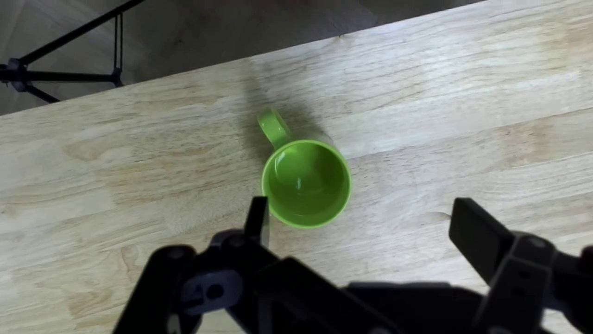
Operator: is the spot at pixel 329,211 behind the cup at pixel 305,183 depth-wise
Robot: No.
Operator: farther from camera: the spot at pixel 320,137 or the spot at pixel 80,302? Use a full sentence.
Robot: Between the spot at pixel 320,137 and the spot at pixel 80,302, the more distant from the lens is the spot at pixel 80,302.
Operator: What's the depth to the spot at pixel 517,188? I need it in cm. Use a full sentence.
Robot: The picture puts the spot at pixel 517,188 at a depth of 41.2cm.
Operator: How far back from the lens is the spot at pixel 426,124? I need it in cm. Use a full sentence.
Robot: From the viewpoint of this photo, the spot at pixel 426,124 is 39.5cm away.
